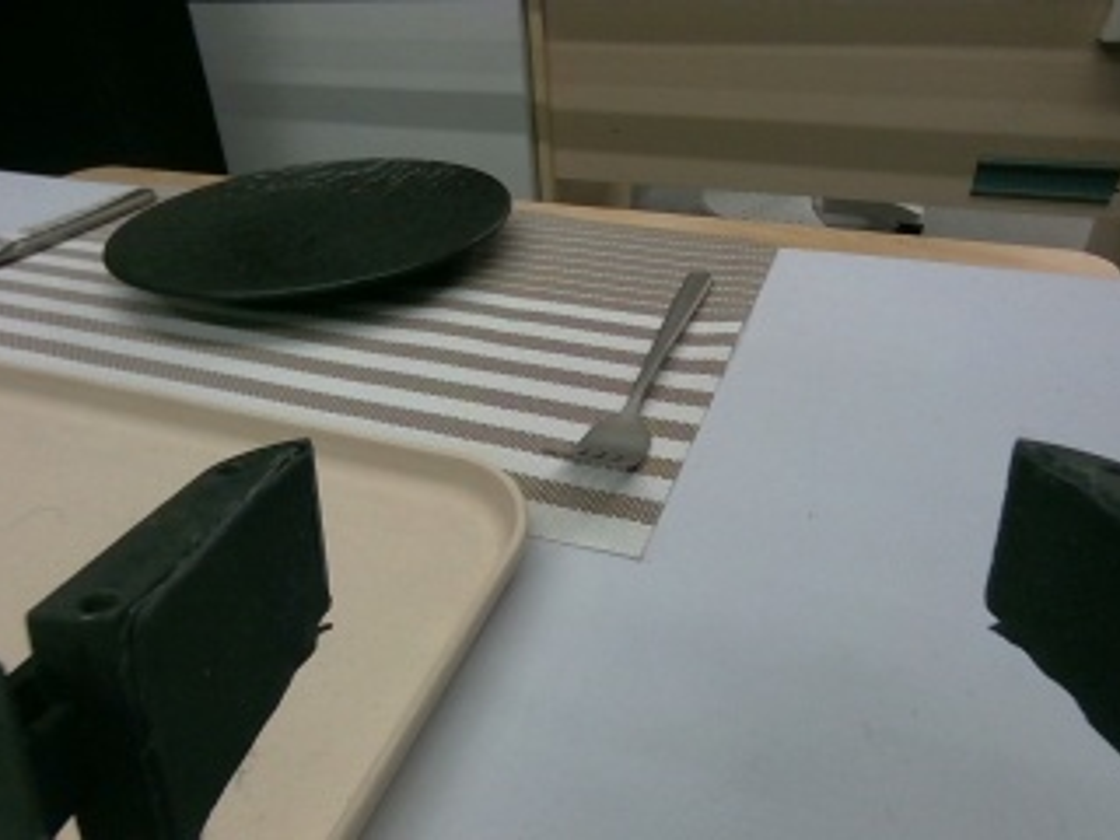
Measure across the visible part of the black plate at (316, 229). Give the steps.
Actual span ≈ 20.0 cm
Edges: (106, 261), (507, 199)
Apparent span = √((507 − 106)² + (261 − 199)²) = 406 px
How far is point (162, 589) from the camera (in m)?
0.062
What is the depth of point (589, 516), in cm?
23.5
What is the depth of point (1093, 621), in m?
0.081
